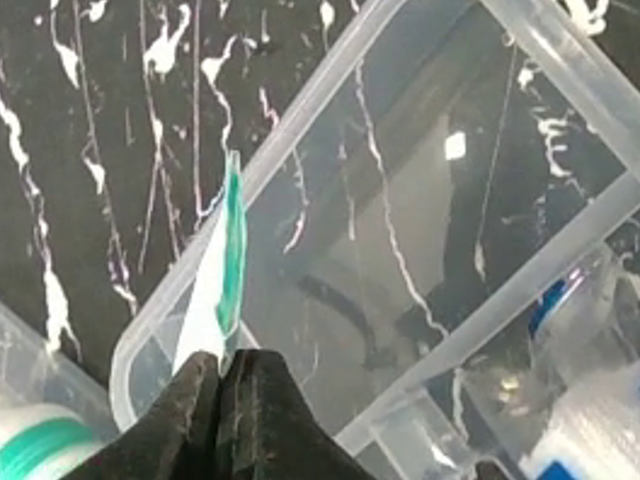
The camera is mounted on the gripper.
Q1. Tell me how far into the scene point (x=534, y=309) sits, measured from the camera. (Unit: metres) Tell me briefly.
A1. The camera sees point (x=534, y=309) at a depth of 0.194 m.

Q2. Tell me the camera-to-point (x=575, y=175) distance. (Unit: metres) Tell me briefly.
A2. In this image, the depth of point (x=575, y=175) is roughly 0.185 m.

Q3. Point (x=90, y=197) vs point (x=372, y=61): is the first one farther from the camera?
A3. yes

